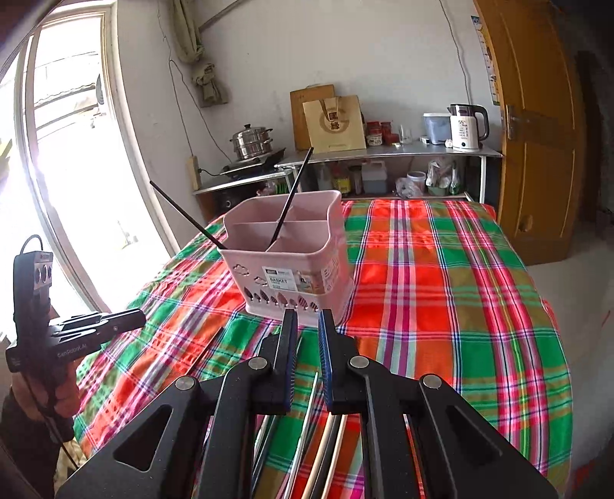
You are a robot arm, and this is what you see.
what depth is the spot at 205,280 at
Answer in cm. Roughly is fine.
That's 44 cm.
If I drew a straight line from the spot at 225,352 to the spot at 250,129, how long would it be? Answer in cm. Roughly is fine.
That's roughly 138 cm.
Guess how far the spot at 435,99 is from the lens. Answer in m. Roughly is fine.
That's 1.07 m.
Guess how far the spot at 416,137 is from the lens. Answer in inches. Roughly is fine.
Close to 50 in.
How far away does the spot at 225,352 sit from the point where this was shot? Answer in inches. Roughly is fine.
Looks like 11 in.
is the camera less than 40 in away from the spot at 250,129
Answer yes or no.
No.
